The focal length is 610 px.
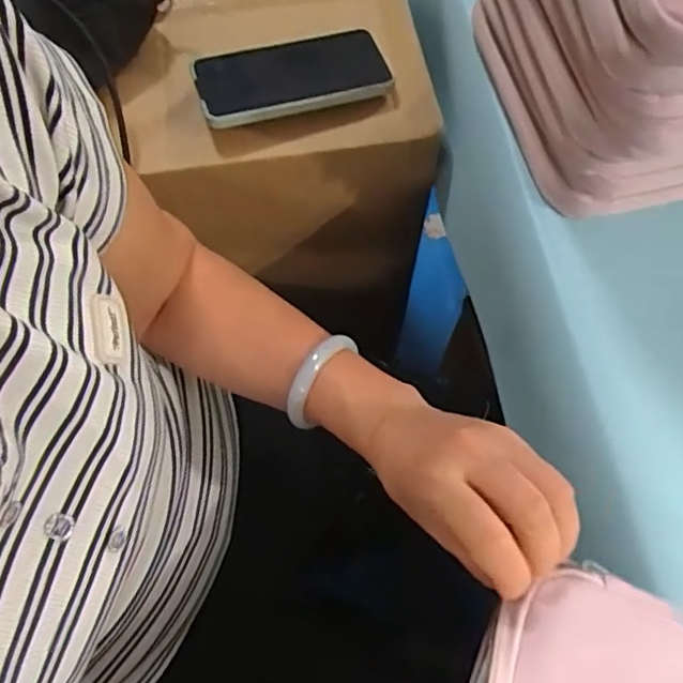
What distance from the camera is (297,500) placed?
1.877 ft

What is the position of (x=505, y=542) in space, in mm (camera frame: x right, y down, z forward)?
(72, 88, 266)

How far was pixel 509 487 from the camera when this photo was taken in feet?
0.915

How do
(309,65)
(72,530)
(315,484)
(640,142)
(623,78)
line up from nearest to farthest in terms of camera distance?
(72,530), (623,78), (640,142), (309,65), (315,484)

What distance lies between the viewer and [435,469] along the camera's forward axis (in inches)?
11.61

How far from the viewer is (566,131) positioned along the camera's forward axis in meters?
0.390

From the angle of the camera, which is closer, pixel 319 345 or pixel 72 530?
pixel 72 530

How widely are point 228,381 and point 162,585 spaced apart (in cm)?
14.0

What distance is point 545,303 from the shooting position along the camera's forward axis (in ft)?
1.418

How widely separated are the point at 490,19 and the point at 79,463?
1.369 feet

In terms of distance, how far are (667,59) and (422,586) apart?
0.437m

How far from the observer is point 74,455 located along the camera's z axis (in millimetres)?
267

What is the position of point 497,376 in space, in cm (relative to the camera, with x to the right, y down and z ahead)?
(12.4, 2.8, 48.3)

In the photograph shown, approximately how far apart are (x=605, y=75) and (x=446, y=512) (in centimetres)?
23.6

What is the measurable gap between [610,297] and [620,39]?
0.539ft

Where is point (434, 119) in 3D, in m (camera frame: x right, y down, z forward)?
(0.076, -0.183, 0.502)

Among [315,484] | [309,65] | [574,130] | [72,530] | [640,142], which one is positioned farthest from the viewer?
[315,484]

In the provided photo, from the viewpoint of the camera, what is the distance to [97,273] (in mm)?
275

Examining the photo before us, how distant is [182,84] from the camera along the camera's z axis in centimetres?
51.2

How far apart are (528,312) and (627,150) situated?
0.136 meters

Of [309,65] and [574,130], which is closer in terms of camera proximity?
[574,130]

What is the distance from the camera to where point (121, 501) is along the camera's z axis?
0.282m

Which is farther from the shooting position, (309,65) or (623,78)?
(309,65)
